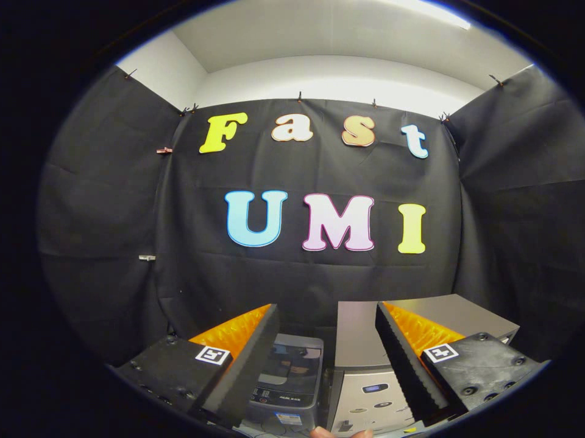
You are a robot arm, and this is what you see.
Question: How far are the grey box at 359,352 and the surface at 326,172 from each other?
Answer: about 916 mm

Question: Compare the grey box at 359,352 with the surface at 234,163: which one is closer to the camera?
Answer: the grey box at 359,352

Question: Quick one: depth of the surface at 198,125?
Answer: about 1100 mm

Question: Relative to the camera, is the surface at 233,114 farther off than the surface at 367,342?
Answer: yes

Question: depth from camera for the surface at 326,172
Answer: about 987 mm

Question: Taking depth into account, what's the distance between the surface at 367,342 and the surface at 198,125?
Answer: about 1495 mm

Question: The surface at 343,89 — depth?
Answer: about 1076 mm

Question: How much distance lies between the surface at 233,114 and the surface at 343,89, point to point?
Answer: about 771 mm

